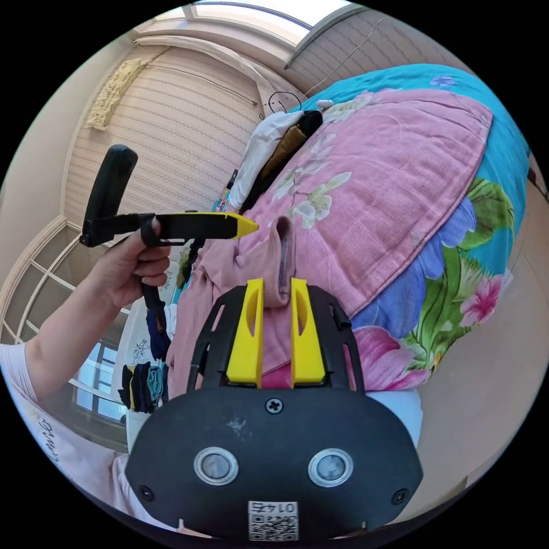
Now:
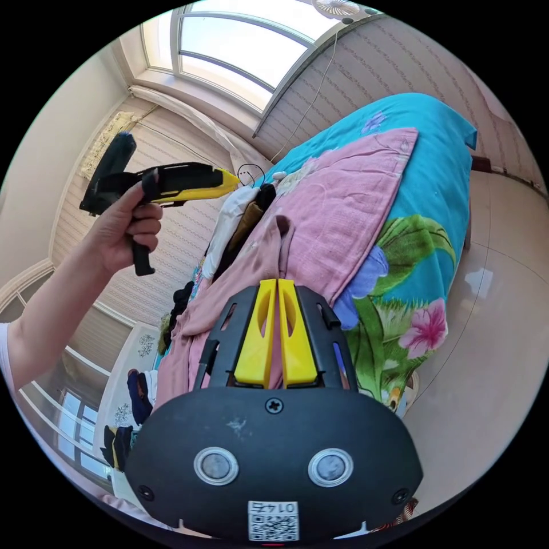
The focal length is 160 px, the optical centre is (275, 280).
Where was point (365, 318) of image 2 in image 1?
[450, 271]
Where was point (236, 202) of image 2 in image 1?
[273, 125]
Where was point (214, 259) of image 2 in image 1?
[243, 187]
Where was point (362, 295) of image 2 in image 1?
[451, 244]
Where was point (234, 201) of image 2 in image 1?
[271, 124]
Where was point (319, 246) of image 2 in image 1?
[404, 176]
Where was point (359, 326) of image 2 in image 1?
[443, 278]
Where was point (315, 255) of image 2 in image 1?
[400, 186]
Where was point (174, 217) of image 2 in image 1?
[193, 149]
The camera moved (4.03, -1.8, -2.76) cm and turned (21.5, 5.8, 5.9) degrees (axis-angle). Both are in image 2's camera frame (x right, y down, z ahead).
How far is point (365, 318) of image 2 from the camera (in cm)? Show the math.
Same point in image 1: (450, 271)
Lens distortion: too large to triangulate
Depth: about 10.4 cm
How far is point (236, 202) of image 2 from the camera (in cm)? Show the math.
Same point in image 1: (273, 125)
Lens distortion: too large to triangulate
Depth: about 41.1 cm
